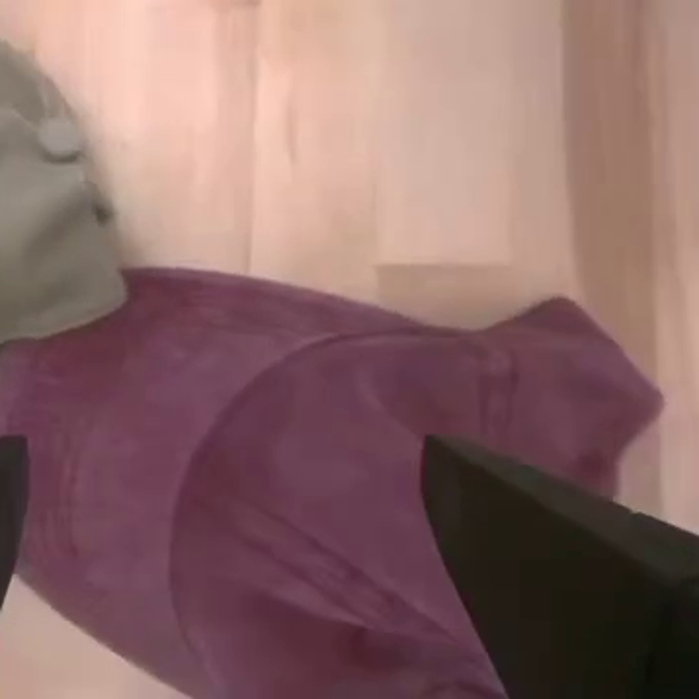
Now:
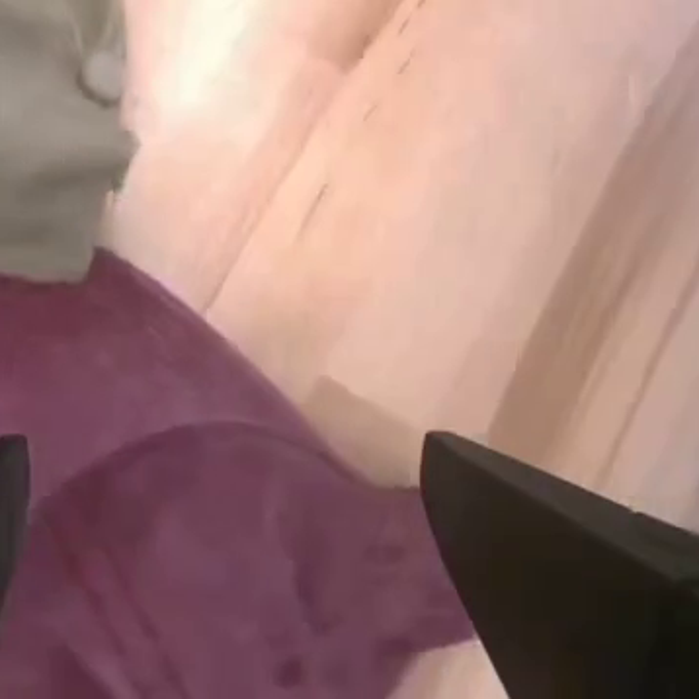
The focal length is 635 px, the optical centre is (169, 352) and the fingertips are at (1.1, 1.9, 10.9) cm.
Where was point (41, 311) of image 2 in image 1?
[106, 341]
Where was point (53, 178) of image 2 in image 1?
[44, 240]
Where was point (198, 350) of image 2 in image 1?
[251, 303]
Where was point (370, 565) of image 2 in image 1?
[495, 397]
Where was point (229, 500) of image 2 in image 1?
[330, 407]
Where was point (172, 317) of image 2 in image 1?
[216, 288]
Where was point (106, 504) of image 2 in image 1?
[227, 461]
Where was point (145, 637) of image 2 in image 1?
[315, 552]
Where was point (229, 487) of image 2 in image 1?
[325, 396]
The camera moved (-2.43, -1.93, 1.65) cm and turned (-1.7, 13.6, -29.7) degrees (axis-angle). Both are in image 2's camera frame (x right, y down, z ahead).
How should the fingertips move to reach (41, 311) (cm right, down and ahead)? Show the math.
Match in image 1: (106, 341)
Lens distortion: small
Corrected for the turn = (106, 341) rotated by (1.7, -13.6, 29.7) degrees = (-26, 251)
Parallax in x = -26 - 41 = -67 px
Pixels from centre = -26 - 169 = -195 px
Depth = (focal length * move right - pixels from centre * move ahead) / parallax = (635 * (-2.43) - (-195) * 1.65) / (-67) = (-1543.05 - (-321.75)) / (-67) = -1221.3 / (-67) = 18.2 cm
Right of the camera = (x - centre x) * depth / focal length = (41 - 169) * 18.2 / 635 = -3.7 cm
Down from the camera = (y - centre y) * depth / focal length = (311 - 352) * 18.2 / 635 = -1.2 cm
From the fingertips = (right, down, depth) - fingertips = (-3.7, -1.2, 18.2) - (1.1, 1.9, 10.9) = (-4.8, -3.1, 7.3) cm
If I closed now, would that point be between the fingertips? no
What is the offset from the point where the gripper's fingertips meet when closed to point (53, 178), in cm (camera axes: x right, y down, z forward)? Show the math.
Match in image 1: (44, 240)
Lens distortion: small
Corrected for the turn = (44, 240) rotated by (1.7, -13.6, 29.7) degrees = (-33, 122)
Parallax in x = -33 - 53 = -86 px
Pixels from centre = -33 - 169 = -202 px
Depth = (focal length * move right - pixels from centre * move ahead) / parallax = (635 * (-2.43) - (-202) * 1.65) / (-86) = (-1543.05 - (-333.3)) / (-86) = -1209.75 / (-86) = 14.1 cm
Right of the camera = (x - centre x) * depth / focal length = (53 - 169) * 14.1 / 635 = -2.6 cm
Down from the camera = (y - centre y) * depth / focal length = (178 - 352) * 14.1 / 635 = -3.9 cm
From the fingertips = (right, down, depth) - fingertips = (-2.6, -3.9, 14.1) - (1.1, 1.9, 10.9) = (-3.7, -5.8, 3.2) cm
If I closed now, would that point be between the fingertips? no
